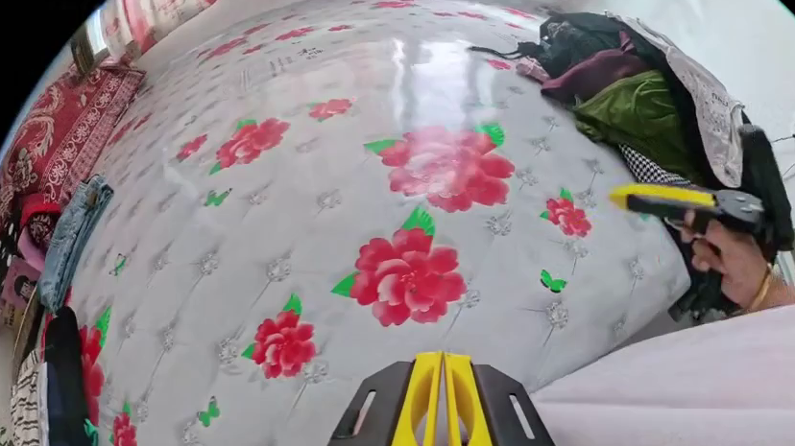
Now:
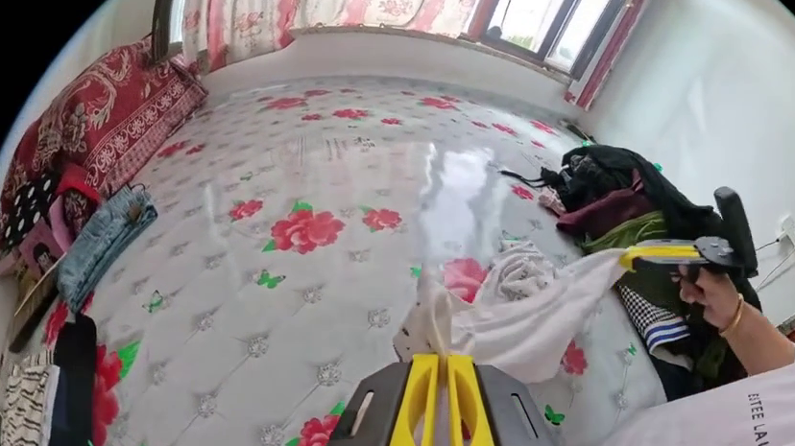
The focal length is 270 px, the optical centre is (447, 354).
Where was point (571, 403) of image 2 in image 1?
[574, 269]
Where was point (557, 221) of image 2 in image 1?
[541, 87]
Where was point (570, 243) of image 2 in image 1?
[559, 107]
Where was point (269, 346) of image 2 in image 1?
[219, 259]
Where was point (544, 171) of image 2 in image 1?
[521, 44]
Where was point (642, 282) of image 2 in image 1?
[648, 144]
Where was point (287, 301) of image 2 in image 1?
[234, 210]
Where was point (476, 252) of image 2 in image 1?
[442, 119]
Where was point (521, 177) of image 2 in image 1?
[495, 52]
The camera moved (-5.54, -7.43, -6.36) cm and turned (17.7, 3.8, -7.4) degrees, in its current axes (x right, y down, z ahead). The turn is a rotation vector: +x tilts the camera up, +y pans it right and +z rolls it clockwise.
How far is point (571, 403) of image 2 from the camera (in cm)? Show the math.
Same point in image 1: (574, 269)
Lens distortion: too large to triangulate
Estimated depth ≈ 45.2 cm
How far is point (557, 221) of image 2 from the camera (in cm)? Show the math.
Same point in image 1: (541, 87)
Lens distortion: too large to triangulate
Estimated depth ≈ 74.5 cm
